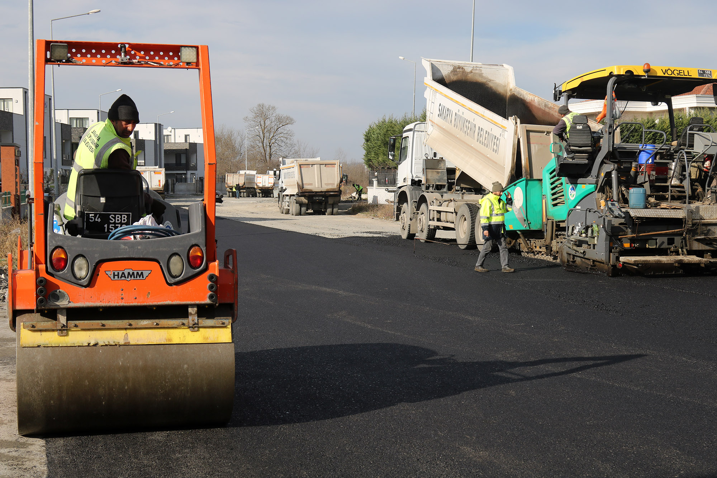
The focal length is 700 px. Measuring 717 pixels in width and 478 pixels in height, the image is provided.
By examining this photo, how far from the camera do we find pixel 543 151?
1261cm

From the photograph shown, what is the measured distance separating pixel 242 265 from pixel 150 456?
8.28 metres

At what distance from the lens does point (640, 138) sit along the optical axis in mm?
10938

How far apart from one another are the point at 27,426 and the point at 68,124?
189 ft

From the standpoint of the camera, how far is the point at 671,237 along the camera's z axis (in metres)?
9.72

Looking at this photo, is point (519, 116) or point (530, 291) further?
point (519, 116)

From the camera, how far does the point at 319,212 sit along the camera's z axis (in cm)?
3384

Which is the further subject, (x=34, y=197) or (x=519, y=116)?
(x=519, y=116)

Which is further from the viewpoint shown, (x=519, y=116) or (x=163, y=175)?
(x=163, y=175)

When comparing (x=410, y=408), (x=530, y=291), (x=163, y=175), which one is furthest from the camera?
(x=163, y=175)

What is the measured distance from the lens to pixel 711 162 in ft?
32.9

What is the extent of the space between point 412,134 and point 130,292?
15.2 meters

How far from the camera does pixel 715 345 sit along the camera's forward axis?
19.8ft

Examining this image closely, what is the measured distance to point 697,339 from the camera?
6266 mm

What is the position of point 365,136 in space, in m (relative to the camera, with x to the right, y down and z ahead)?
(0.46, -6.79, 46.31)

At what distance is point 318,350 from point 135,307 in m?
2.42

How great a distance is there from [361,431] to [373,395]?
0.69m

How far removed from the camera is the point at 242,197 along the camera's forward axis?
6400 centimetres

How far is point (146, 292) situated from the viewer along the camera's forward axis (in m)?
3.66

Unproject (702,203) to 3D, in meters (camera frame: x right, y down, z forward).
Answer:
(4.88, -0.50, 9.88)

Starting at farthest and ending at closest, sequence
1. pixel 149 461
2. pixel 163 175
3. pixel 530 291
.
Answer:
pixel 163 175 > pixel 530 291 > pixel 149 461

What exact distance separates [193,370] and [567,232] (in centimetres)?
813

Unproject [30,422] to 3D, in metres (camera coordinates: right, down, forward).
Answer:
(-1.72, 0.97, 3.67)
